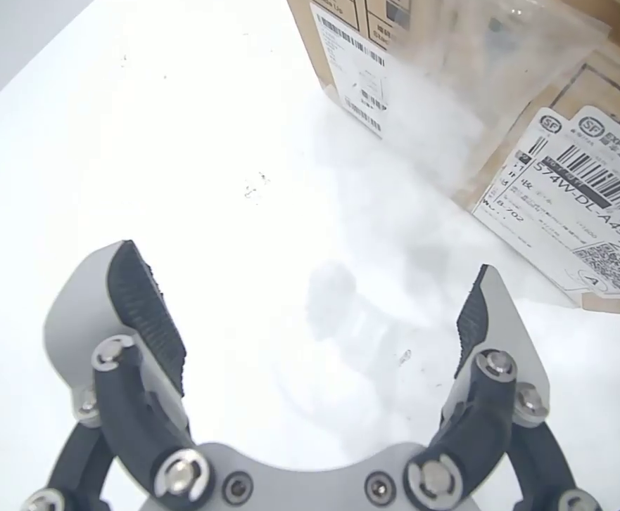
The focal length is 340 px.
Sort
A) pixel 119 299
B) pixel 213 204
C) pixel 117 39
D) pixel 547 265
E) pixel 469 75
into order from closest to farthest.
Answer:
pixel 119 299 < pixel 469 75 < pixel 547 265 < pixel 213 204 < pixel 117 39

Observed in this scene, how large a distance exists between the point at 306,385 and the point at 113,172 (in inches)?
9.74

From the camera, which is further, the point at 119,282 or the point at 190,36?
the point at 190,36

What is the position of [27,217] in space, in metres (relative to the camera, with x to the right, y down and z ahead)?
(-0.275, -0.037, 0.317)

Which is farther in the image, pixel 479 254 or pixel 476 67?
pixel 479 254

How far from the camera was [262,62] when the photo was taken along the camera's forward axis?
271 millimetres

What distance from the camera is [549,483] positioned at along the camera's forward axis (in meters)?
0.069

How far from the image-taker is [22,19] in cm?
122.3

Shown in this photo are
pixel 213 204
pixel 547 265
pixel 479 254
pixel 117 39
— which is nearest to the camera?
pixel 547 265

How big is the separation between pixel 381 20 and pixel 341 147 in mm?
125

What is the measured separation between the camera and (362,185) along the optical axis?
0.795 ft

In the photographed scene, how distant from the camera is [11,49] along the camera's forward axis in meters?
1.213

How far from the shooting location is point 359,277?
238 millimetres

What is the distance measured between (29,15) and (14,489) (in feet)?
5.547

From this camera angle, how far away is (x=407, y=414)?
8.78 inches

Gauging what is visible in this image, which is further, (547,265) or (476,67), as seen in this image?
(547,265)

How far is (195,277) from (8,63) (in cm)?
161.3

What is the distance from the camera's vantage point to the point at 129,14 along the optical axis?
1.013 feet

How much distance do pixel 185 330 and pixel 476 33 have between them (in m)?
0.258

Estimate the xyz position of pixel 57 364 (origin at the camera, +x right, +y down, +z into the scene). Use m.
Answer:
(-0.061, 0.026, 0.079)

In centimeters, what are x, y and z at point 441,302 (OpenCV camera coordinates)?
(8.8, 3.2, 22.4)

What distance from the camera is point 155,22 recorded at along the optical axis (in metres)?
0.301

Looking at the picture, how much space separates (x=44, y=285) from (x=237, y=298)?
0.196 m
